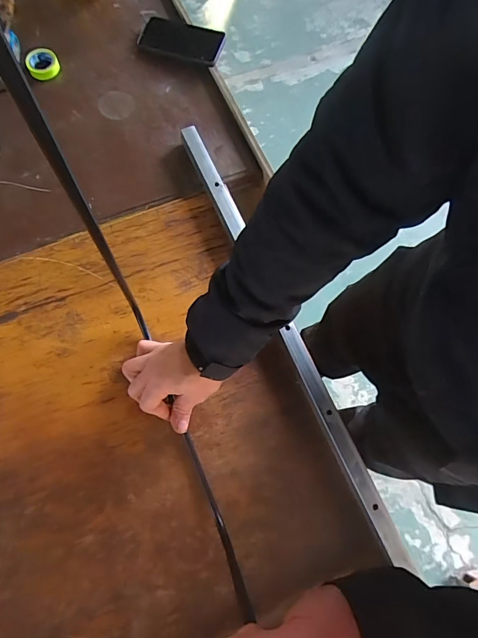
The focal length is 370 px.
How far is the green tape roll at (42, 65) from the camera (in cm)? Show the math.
Opposite edges: (25, 65), (60, 65)
Real size ≈ 6.6 cm
Apparent size = 60 − 25 = 35 px
Distance = focal length × real size / apparent size = 370 × 6.6 / 35 = 69.8 cm
